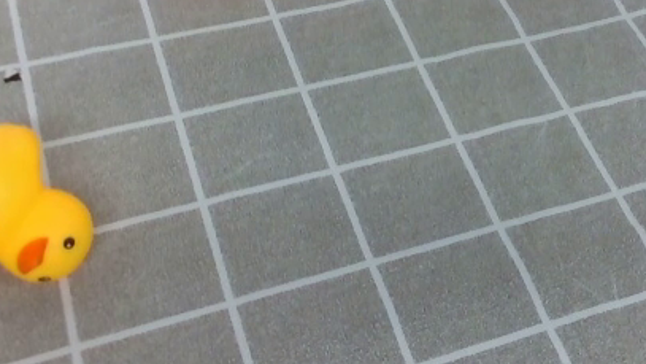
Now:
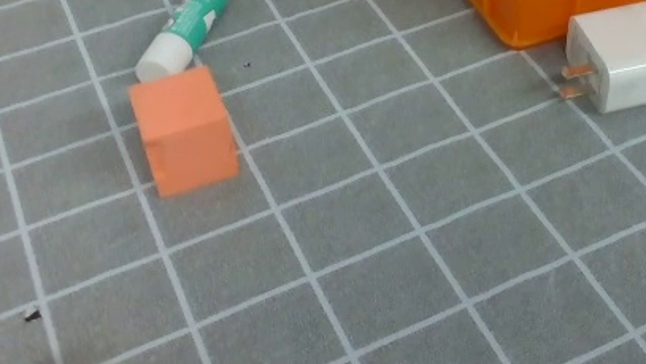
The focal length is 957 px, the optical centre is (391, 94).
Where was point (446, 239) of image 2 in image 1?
[444, 74]
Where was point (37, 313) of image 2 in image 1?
[17, 76]
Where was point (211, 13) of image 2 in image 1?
out of view
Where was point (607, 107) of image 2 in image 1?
out of view
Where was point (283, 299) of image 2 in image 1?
[271, 105]
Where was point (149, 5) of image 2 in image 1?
out of view
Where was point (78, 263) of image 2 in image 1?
[64, 34]
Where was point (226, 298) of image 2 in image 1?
[213, 94]
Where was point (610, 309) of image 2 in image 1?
[597, 167]
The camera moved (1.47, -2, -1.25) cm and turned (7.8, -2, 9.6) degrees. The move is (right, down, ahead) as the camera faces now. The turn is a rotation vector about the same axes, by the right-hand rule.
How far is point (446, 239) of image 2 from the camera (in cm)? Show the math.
Match in image 1: (444, 74)
Lens distortion: small
With the camera's turn undone = (444, 74) rotated by (-7.8, 2, -9.6) degrees = (485, 193)
Disparity in y = 193 - 239 = -46 px
Pixels from centre = 193 - 94 = 99 px
Depth = (focal length · move down - pixels from centre · move ahead) / disparity = (957 · (-2) - 99 · (-1.25)) / (-46) = (-1914 - (-123.75)) / (-46) = -1790.25 / (-46) = 38.9 cm
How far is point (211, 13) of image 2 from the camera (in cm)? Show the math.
Match in image 1: out of view, so can't triangulate
Depth by eye ≈ 49.2 cm
